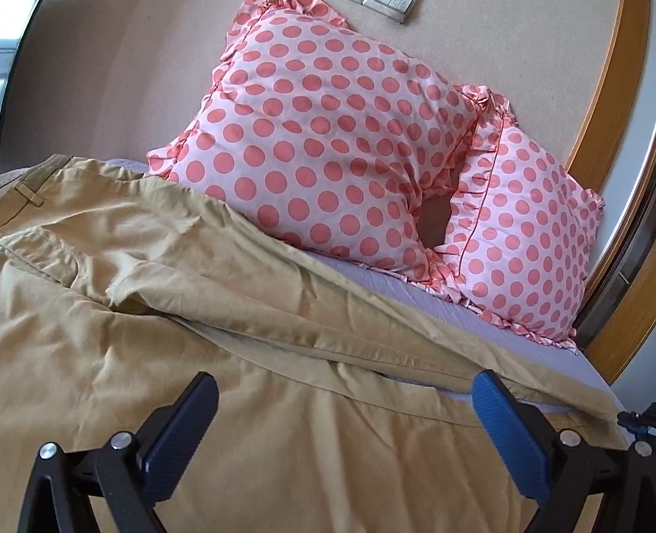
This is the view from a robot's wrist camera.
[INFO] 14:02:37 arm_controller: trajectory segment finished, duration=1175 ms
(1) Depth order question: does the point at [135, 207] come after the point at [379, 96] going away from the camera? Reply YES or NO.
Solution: NO.
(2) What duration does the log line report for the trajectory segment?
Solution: 1175 ms
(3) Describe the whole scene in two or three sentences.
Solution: A tan garment that looks like a pair of pants is spread out over a pale lavender surface, with two pink polka-dot pillows with ruffled edges lying beyond it. Two black gripper jaws with blue pads reach in from the bottom of the view. A curved wooden edge runs along the right side.
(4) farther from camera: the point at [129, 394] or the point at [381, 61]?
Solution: The point at [381, 61].
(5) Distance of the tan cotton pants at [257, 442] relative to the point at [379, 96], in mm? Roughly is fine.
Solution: 467 mm.
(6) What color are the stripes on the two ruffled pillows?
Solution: They have polka dots, not stripes.
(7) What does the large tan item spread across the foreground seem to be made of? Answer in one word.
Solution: Fabric
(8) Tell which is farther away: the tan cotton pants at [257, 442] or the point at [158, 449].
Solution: The tan cotton pants at [257, 442].
